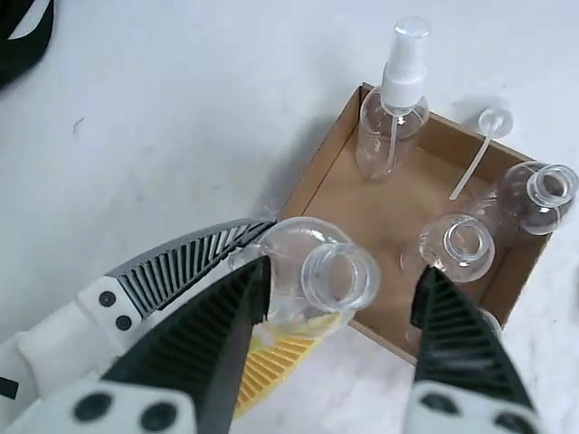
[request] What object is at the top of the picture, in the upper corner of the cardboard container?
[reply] A clear spray bottle
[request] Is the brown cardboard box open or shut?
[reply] Open
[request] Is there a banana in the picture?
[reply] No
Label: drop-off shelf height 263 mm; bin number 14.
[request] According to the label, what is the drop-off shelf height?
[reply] The drop-off shelf height is 263 mm.
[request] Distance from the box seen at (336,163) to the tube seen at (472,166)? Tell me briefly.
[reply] Roughly 10 cm.
